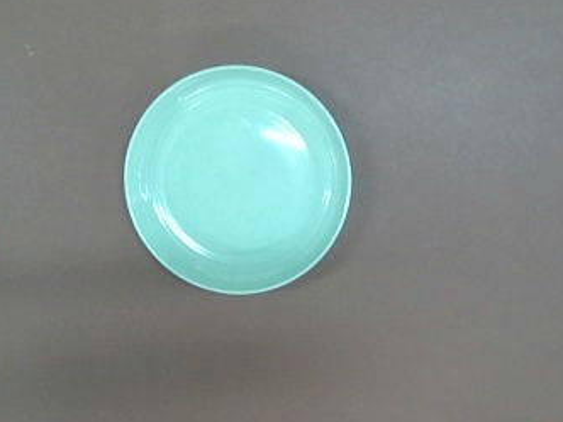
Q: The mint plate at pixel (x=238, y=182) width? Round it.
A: About 20 cm.
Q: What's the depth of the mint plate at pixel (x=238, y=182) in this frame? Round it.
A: About 59 cm.
